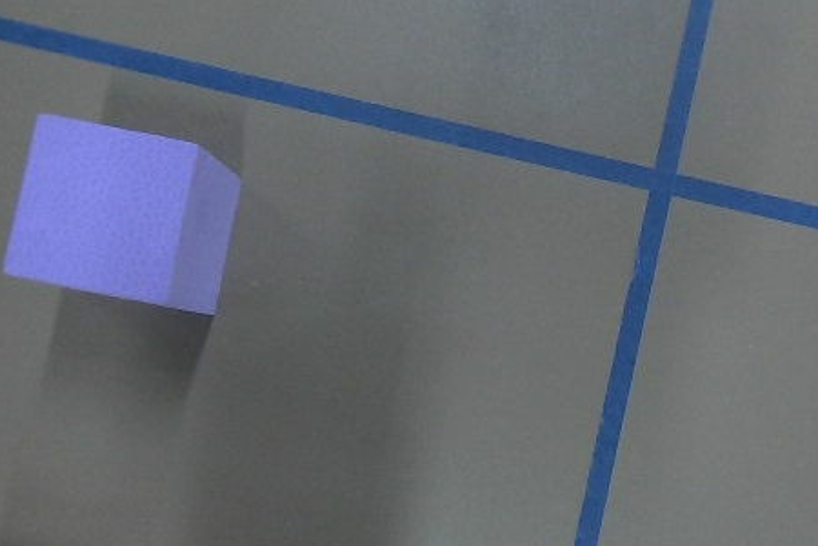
[INFO] the purple block span across: 79mm.
[INFO] the purple block camera depth: 308mm.
